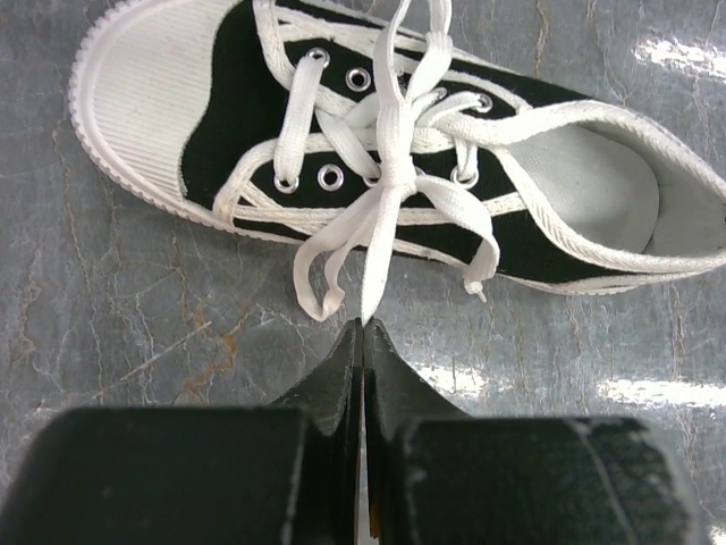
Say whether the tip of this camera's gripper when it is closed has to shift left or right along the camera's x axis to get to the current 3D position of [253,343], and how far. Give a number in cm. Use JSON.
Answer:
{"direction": "left", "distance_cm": 5.1}

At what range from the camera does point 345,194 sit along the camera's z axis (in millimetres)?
153

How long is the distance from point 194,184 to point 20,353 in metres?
0.111

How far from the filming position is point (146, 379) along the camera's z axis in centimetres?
19.6

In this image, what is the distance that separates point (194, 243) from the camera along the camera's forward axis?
0.647 feet

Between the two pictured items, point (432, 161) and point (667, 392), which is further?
point (667, 392)

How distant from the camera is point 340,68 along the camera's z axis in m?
0.156

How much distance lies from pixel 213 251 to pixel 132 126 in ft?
0.203

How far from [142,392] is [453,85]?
0.591 ft

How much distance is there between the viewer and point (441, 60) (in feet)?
0.477

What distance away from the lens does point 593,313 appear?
231mm

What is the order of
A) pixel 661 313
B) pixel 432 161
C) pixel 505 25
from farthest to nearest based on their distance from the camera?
pixel 661 313 > pixel 505 25 > pixel 432 161

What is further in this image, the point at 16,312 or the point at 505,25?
the point at 505,25

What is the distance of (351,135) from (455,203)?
41 millimetres

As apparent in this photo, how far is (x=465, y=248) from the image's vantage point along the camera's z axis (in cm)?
16.9

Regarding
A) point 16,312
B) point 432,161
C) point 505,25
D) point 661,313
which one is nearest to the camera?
point 432,161

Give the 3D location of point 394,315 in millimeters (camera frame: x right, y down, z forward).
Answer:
(12, 20, 214)

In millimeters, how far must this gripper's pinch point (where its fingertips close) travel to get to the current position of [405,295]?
68

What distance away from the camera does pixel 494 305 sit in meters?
0.222

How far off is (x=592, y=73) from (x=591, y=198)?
8.6 cm

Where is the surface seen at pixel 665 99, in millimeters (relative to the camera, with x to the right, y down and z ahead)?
(157, -93, 234)

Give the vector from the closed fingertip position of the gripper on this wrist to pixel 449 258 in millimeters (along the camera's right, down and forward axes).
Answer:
(33, -25, 27)

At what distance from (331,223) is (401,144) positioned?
3.9cm

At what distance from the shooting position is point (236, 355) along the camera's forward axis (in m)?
0.202

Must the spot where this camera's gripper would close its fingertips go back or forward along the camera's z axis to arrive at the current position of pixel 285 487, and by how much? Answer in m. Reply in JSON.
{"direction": "back", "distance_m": 0.117}

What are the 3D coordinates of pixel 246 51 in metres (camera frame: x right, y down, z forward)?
(-0.044, -0.080, 0.160)

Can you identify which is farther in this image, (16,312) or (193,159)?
(16,312)
